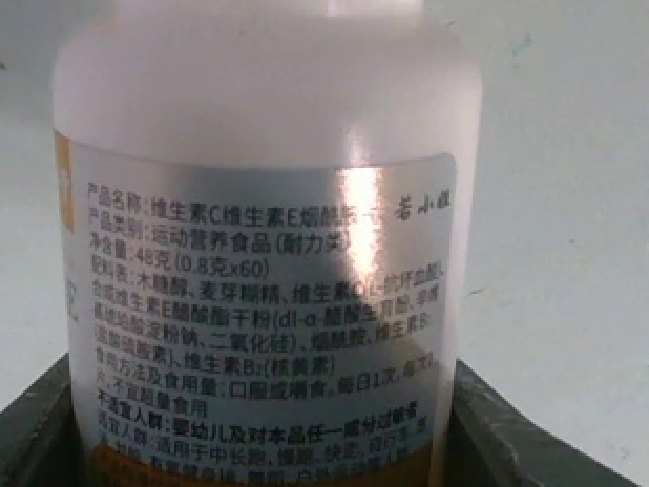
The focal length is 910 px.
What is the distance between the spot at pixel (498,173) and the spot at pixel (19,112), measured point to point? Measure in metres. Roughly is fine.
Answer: It's about 0.09 m.
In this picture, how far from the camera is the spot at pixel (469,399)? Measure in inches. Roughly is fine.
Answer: 4 in.
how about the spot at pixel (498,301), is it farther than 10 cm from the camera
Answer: Yes
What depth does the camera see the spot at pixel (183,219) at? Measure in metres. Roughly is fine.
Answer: About 0.09 m from the camera.
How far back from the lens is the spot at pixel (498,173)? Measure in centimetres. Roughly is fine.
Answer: 18 cm.
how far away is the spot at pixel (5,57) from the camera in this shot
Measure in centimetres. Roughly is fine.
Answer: It's 17 cm away.
